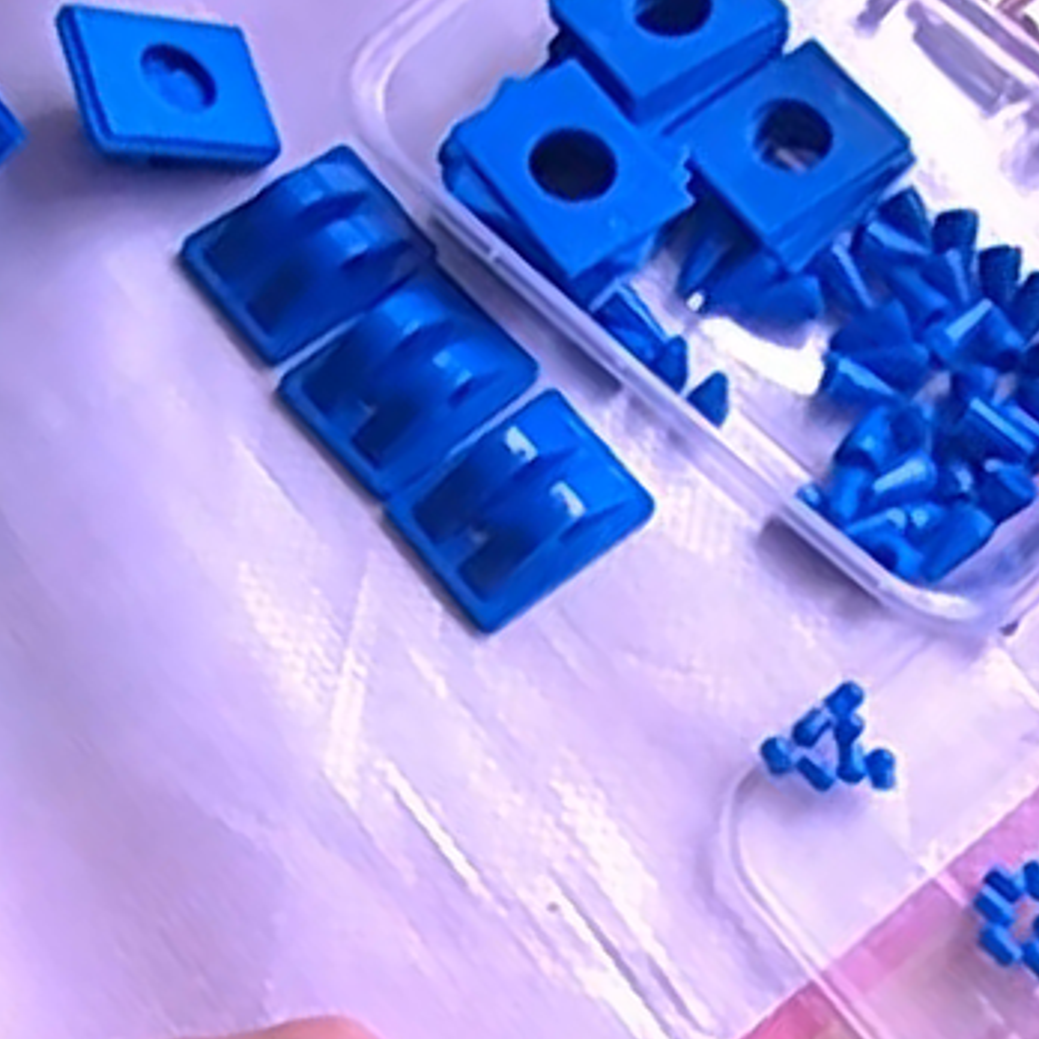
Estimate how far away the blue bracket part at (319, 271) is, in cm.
38.3
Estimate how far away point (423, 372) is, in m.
0.37
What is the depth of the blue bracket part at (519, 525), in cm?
36.5
